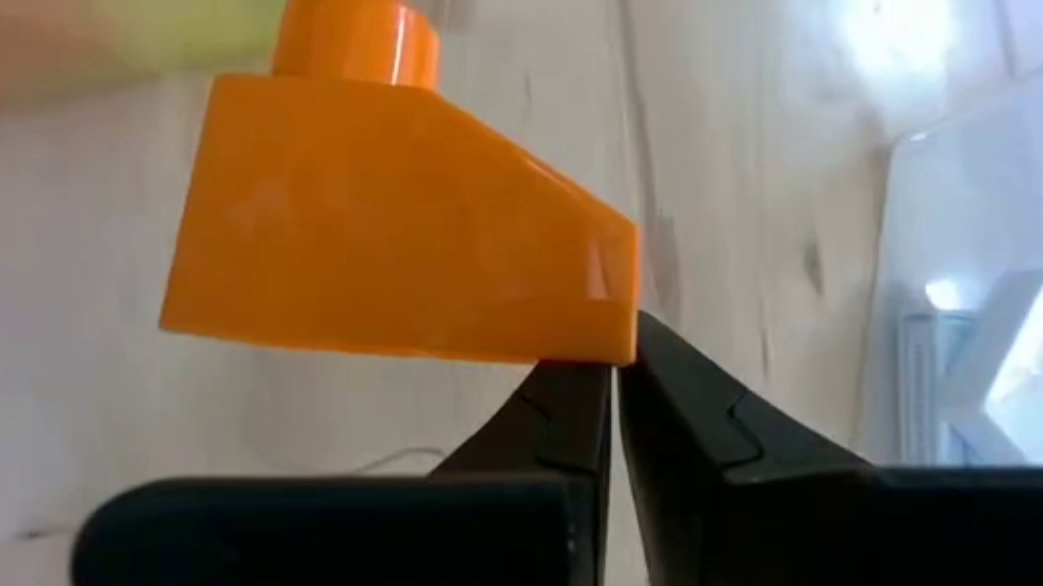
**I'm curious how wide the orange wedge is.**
5.4 cm

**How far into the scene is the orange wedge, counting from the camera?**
9.0 cm

